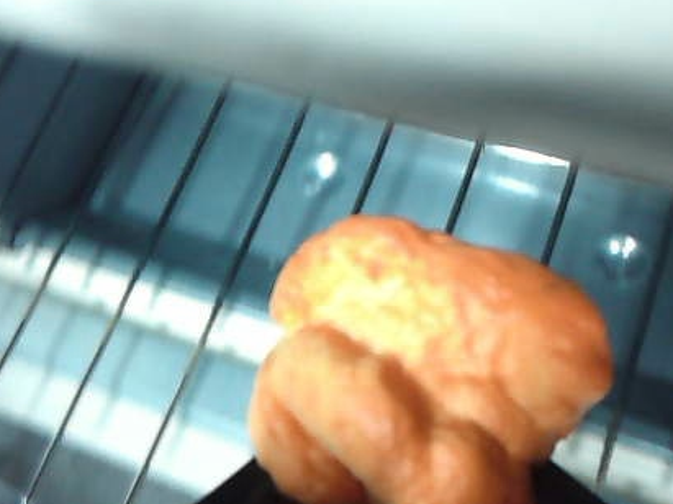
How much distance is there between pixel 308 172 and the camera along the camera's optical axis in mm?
243

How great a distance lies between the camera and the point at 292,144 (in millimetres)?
248

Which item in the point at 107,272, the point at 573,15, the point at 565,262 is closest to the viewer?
the point at 573,15

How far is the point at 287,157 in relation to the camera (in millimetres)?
246

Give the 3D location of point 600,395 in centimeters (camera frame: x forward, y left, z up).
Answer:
(10.5, -3.9, -2.1)

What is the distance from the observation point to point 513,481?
0.097 m

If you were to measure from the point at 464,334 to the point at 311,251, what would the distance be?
2.7 centimetres

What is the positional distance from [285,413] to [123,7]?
7.9 centimetres

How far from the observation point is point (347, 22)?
11.3 centimetres

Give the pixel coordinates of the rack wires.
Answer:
(187, 375)

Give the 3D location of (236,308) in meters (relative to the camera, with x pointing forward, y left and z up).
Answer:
(0.225, 0.030, -0.017)

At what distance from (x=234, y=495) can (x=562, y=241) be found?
0.144 m

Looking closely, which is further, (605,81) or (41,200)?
(41,200)

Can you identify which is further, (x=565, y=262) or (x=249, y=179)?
(x=249, y=179)

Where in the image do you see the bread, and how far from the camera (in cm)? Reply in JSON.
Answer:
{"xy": [423, 393], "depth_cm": 10.4}

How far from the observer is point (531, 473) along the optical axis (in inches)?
3.98

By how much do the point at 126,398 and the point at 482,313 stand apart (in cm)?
17.4

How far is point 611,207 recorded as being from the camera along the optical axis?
0.216 meters

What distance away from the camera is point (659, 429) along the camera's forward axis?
0.183m
